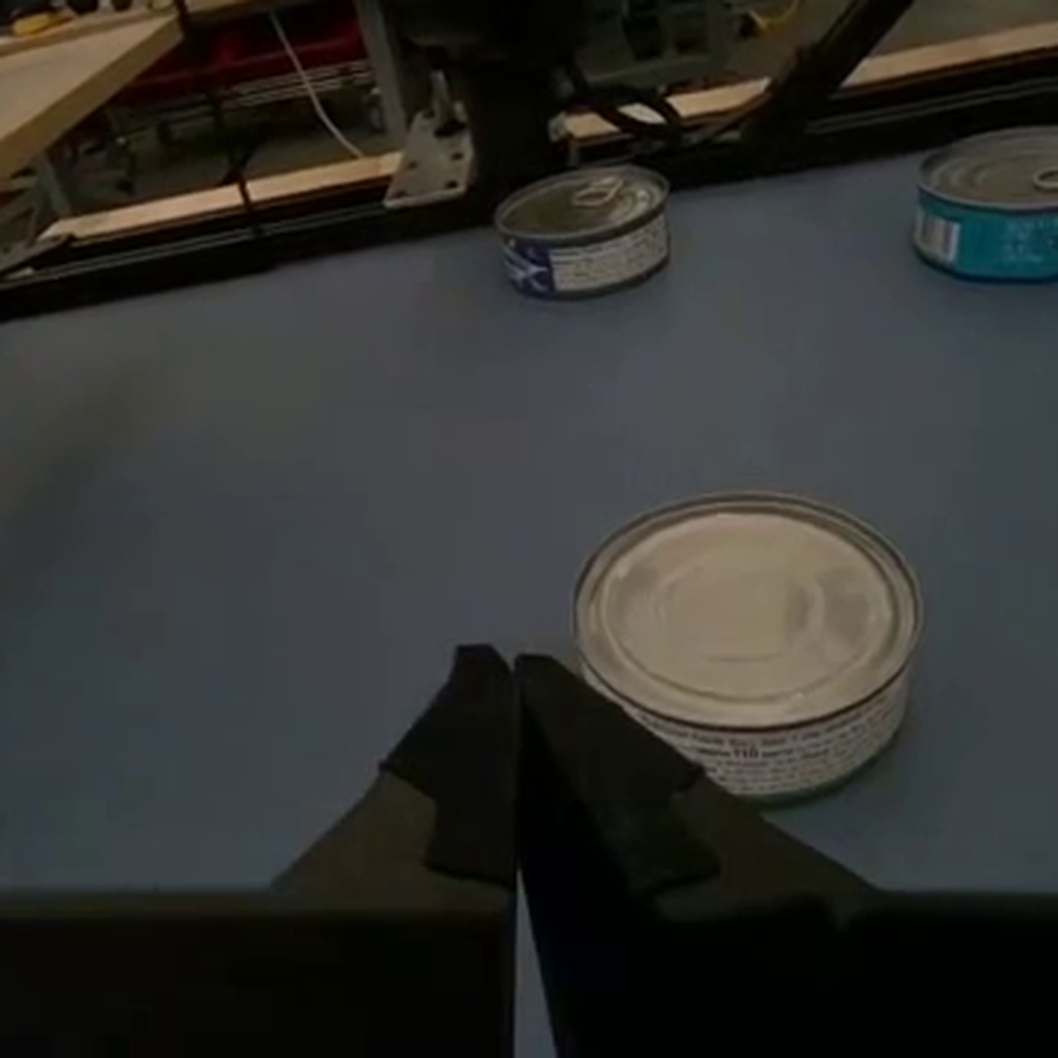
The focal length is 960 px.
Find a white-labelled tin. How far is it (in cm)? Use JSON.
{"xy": [750, 612], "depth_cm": 23.9}
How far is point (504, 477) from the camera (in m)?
0.362
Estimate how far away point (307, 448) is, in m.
0.412
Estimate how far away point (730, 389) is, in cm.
37.5
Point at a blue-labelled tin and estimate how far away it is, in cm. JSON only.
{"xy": [1033, 192], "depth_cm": 38.0}
